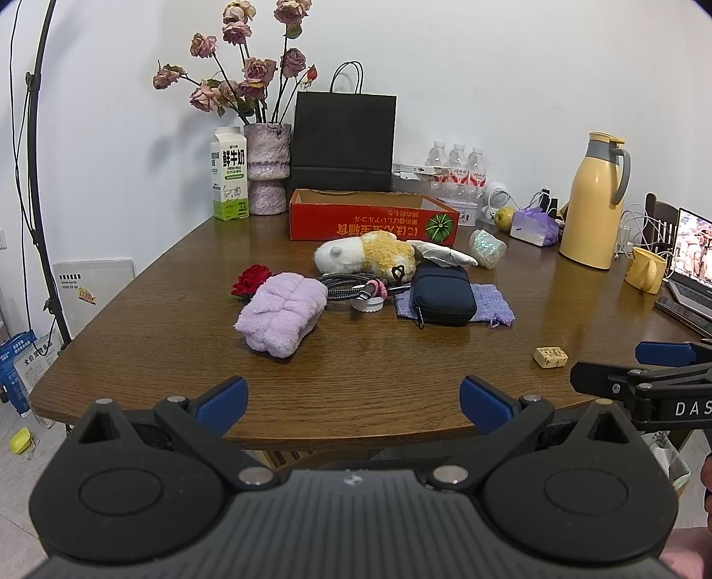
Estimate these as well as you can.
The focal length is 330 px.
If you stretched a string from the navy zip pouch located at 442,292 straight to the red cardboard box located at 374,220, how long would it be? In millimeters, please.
Somewhere around 283 mm.
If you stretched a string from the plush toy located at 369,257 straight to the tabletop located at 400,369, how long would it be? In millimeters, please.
Somewhere around 190 mm.
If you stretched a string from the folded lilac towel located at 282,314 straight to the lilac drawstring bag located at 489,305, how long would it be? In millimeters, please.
Somewhere around 246 mm.
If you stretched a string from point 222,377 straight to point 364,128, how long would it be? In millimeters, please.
Somewhere around 696 mm.
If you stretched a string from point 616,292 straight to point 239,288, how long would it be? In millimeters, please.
Somewhere around 642 mm.
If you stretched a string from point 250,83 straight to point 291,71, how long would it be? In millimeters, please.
Somewhere around 97 mm.
